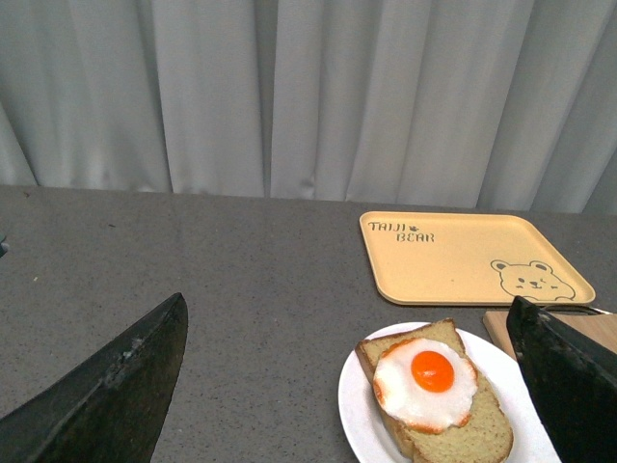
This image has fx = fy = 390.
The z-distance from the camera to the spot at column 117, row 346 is 2.9 inches.
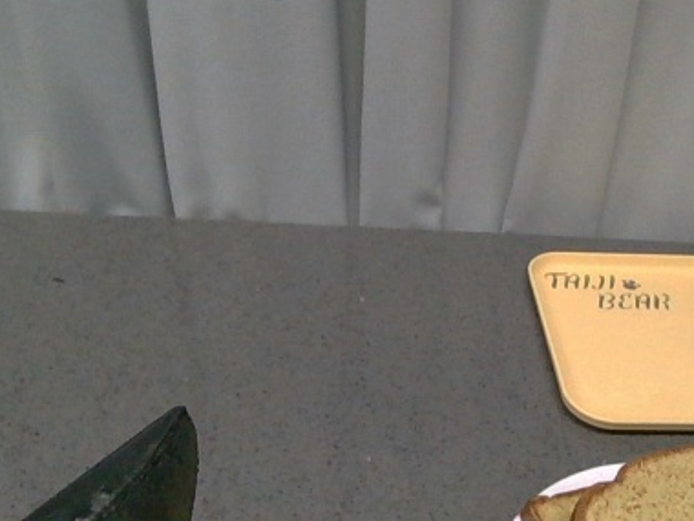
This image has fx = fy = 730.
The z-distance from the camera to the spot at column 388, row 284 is 25.7 inches.
